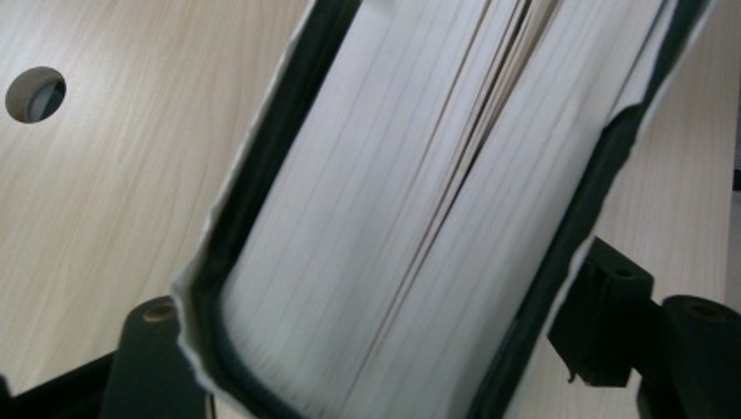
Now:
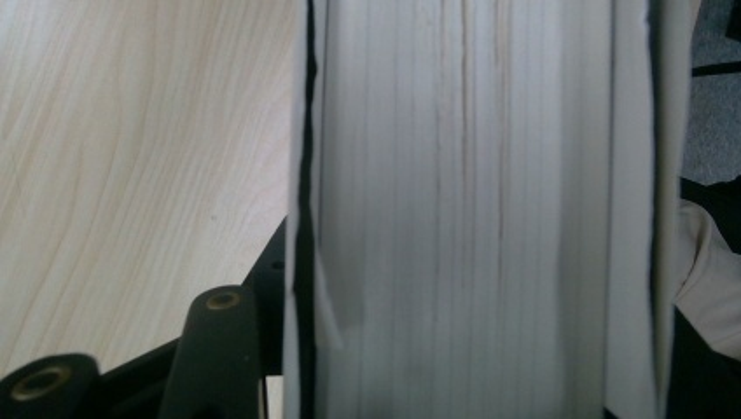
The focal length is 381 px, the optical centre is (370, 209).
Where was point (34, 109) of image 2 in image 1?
[143, 137]
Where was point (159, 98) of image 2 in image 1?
[244, 119]
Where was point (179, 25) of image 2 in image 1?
[260, 59]
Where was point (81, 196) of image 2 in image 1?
[177, 207]
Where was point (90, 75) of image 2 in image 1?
[187, 106]
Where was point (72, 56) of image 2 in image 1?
[174, 92]
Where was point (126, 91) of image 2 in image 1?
[217, 116]
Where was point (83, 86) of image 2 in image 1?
[182, 115]
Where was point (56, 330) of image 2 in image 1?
hidden
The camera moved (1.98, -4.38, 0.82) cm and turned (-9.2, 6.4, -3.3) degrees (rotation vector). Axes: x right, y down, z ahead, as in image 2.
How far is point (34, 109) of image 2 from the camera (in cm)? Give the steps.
Same point in image 1: (143, 137)
Lens distortion: small
Without the rotation = (143, 137) rotated by (9.2, -6.4, 3.3) degrees = (74, 46)
Shift in y = 46 - 109 = -63 px
Pixels from centre = 46 - 209 = -163 px
Depth = (focal length * move down - pixels from centre * move ahead) / shift = (381 * (-4.38) - (-163) * 0.82) / (-63) = (-1668.78 - (-133.66)) / (-63) = -1535.12 / (-63) = 24.4 cm
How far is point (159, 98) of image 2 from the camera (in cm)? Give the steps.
Same point in image 1: (244, 119)
Lens distortion: small
Without the rotation = (244, 119) rotated by (9.2, -6.4, 3.3) degrees = (194, 36)
Shift in y = 36 - 98 = -62 px
Pixels from centre = 36 - 209 = -173 px
Depth = (focal length * move down - pixels from centre * move ahead) / shift = (381 * (-4.38) - (-173) * 0.82) / (-62) = (-1668.78 - (-141.86)) / (-62) = -1526.92 / (-62) = 24.6 cm
